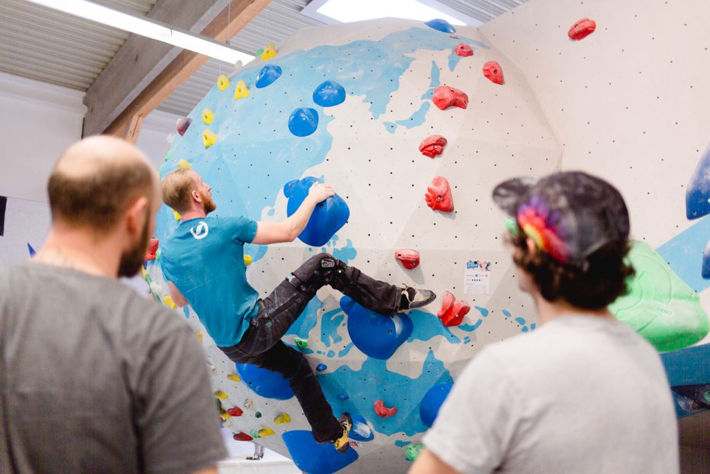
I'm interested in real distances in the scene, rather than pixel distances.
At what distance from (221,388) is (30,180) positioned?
6203 millimetres

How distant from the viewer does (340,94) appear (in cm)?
343

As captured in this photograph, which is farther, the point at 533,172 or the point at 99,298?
the point at 533,172

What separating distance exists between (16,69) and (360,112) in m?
6.81

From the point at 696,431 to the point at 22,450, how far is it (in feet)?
10.4

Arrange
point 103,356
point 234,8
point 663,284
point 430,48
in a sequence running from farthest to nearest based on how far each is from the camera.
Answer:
point 234,8 → point 430,48 → point 663,284 → point 103,356

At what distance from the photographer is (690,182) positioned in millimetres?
3016

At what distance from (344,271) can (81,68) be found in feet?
22.0

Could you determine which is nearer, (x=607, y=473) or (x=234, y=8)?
(x=607, y=473)

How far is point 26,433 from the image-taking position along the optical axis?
46.7 inches

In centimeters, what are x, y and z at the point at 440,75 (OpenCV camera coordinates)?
(46, -87, 350)

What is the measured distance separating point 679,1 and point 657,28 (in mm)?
148

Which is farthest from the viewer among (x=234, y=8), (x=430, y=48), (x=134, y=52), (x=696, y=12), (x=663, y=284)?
(x=134, y=52)

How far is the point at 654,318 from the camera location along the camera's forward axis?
2.51 meters

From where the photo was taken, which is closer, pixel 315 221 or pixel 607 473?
pixel 607 473

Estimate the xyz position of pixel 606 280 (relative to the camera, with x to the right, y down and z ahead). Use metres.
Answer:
(0.51, 0.09, 1.32)

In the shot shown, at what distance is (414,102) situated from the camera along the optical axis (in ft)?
11.1

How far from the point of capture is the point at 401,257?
311cm

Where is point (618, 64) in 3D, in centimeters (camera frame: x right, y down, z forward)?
(139, -91, 342)

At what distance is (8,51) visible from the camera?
25.6 ft

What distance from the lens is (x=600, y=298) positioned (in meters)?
1.32

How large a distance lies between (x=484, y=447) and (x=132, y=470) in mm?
647

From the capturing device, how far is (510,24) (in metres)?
4.07
